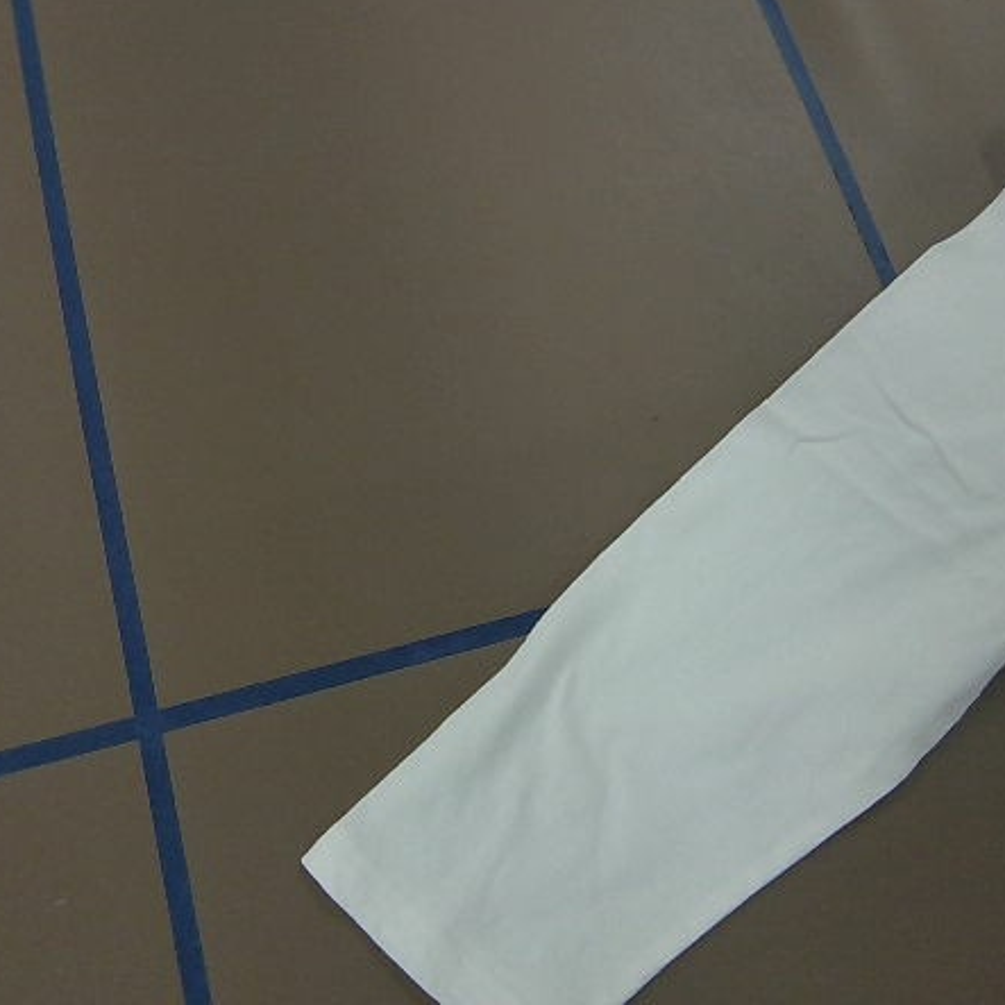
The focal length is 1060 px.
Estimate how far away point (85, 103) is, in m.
0.539
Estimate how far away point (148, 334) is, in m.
0.502
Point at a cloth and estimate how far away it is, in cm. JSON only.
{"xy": [756, 663], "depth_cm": 47.4}
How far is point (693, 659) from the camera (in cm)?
47.2
